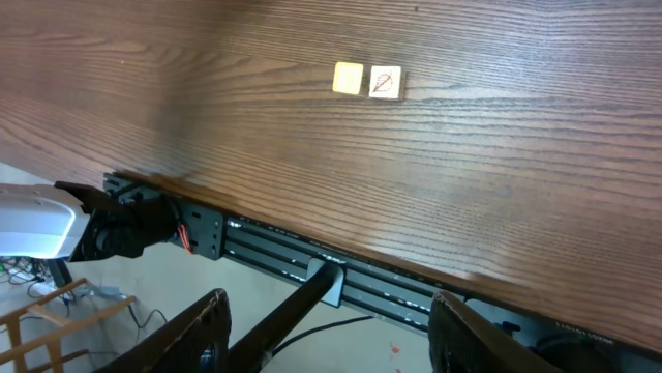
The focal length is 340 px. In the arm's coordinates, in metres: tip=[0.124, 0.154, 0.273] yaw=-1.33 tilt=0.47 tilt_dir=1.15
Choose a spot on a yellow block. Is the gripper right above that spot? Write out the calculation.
Yellow block: at (348, 78)
Going straight down, the gripper lands at: (428, 182)
Error right in the picture ≈ -0.083 m
Error up in the picture ≈ 0.107 m
Picture right, in the arm's axes = (cos(yaw), sin(yaw)) = (cos(-1.33), sin(-1.33)) = (0.238, -0.971)
Picture up, in the arm's axes = (-sin(yaw), cos(yaw)) = (0.971, 0.238)
Move = error right * picture right + error up * picture up = -0.083 * (0.238, -0.971) + 0.107 * (0.971, 0.238) = (0.084, 0.106) m
Goal = tip + move = (0.124, 0.154) + (0.084, 0.106) = (0.208, 0.260) m
Length of the move = sqrt(0.084^2 + 0.106^2) = 0.135 m
Lined up (within 0.02 m)? 0.135 >= 0.02, so no
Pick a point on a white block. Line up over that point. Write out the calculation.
White block: at (387, 77)
Going straight down, the gripper lands at: (428, 182)
Error right in the picture ≈ -0.041 m
Error up in the picture ≈ 0.105 m
Picture right, in the arm's axes = (cos(yaw), sin(yaw)) = (cos(-1.33), sin(-1.33)) = (0.238, -0.971)
Picture up, in the arm's axes = (-sin(yaw), cos(yaw)) = (0.971, 0.238)
Move = error right * picture right + error up * picture up = -0.041 * (0.238, -0.971) + 0.105 * (0.971, 0.238) = (0.092, 0.065) m
Goal = tip + move = (0.124, 0.154) + (0.092, 0.065) = (0.216, 0.219) m
Length of the move = sqrt(0.092^2 + 0.065^2) = 0.113 m
Already lined up (within 0.02 m)? 0.113 >= 0.02, so no
